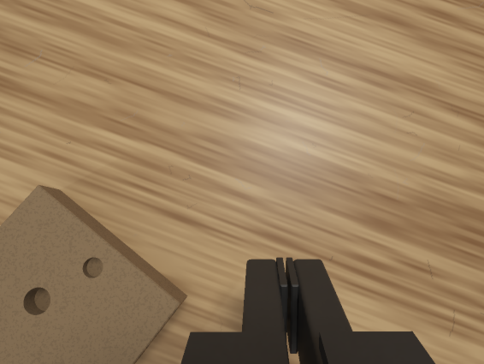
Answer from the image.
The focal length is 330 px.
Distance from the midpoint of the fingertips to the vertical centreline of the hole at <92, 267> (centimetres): 8
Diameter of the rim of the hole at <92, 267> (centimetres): 1
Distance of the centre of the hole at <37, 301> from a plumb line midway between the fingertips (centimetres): 11
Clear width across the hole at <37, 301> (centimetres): 1
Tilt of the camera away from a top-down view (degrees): 9
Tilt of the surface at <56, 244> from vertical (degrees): 90
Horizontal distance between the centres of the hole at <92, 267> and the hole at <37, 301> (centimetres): 3
